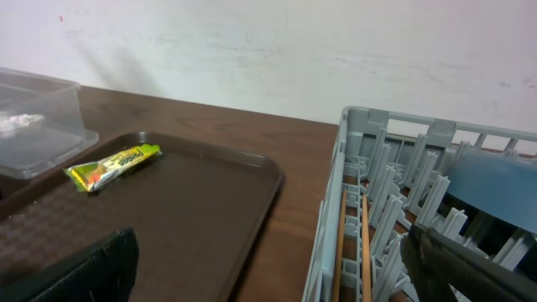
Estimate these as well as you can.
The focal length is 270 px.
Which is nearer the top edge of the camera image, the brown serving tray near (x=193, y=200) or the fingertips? the brown serving tray near (x=193, y=200)
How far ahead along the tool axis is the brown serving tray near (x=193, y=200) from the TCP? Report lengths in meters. 0.229
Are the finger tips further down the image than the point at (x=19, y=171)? yes
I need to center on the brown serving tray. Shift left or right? left
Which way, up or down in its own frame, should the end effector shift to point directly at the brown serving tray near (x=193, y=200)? down
